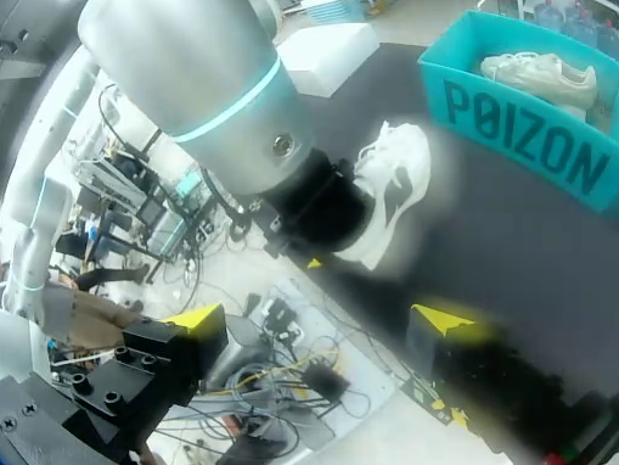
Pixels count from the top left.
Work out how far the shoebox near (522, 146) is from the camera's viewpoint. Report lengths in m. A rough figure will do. 0.30 metres
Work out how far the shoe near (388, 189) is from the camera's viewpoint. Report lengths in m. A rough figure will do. 0.38 metres
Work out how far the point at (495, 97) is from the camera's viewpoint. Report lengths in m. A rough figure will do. 0.27 metres
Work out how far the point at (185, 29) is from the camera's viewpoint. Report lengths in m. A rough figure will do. 0.09 metres
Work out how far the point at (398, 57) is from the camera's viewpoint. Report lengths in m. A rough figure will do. 0.59 metres
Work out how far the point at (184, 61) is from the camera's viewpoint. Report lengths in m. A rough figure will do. 0.10 metres
